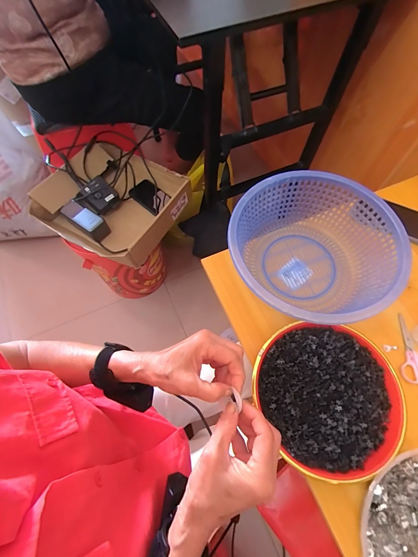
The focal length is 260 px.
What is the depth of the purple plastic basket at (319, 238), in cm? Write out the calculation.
Edges: (228, 247), (411, 248)
Physical size ≈ 32.8 cm
Apparent size = √((411 - 228)² + (248 - 247)²) = 183 px
Distance from the camera = focal length · physical size / apparent size = 260 · 32.8 / 183 = 46.6 cm
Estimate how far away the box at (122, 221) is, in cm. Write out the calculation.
Edges: (50, 174), (170, 229)
Physical size ≈ 37.4 cm
Apparent size = √((170 - 50)² + (229 - 174)²) = 132 px
Distance from the camera = focal length · physical size / apparent size = 260 · 37.4 / 132 = 73.7 cm
